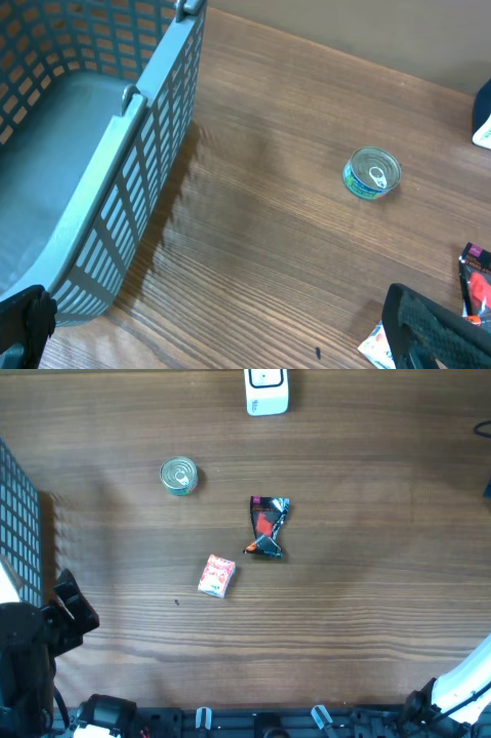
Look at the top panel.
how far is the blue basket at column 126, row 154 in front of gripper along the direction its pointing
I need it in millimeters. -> Around 104 mm forward.
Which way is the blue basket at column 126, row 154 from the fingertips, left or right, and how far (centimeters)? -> Approximately 5.1 cm left.
